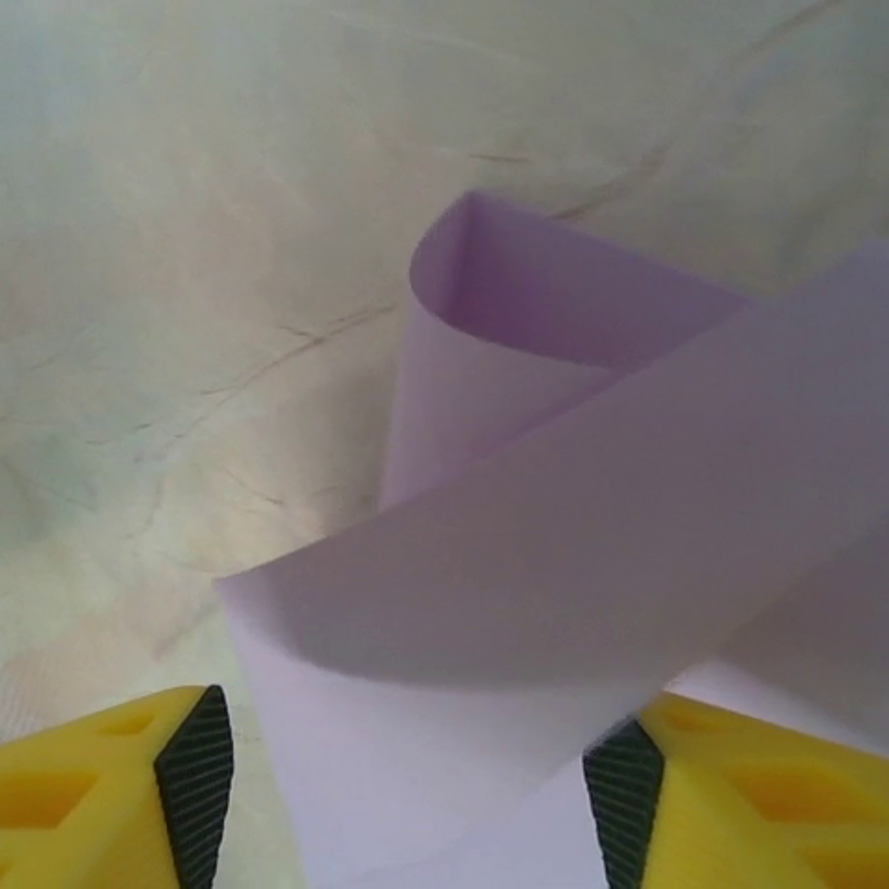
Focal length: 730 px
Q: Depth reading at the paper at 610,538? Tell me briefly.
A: Roughly 3.2 inches.
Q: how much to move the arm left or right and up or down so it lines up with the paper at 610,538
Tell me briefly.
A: 0.9 inches to the right and 1.1 inches up should do it.
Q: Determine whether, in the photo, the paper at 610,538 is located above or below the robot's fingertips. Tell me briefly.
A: In the photo, the paper at 610,538 is above the robot's fingertips.
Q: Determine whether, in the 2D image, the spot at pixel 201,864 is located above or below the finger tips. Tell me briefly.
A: The spot at pixel 201,864 appears below the finger tips in the 2D image.
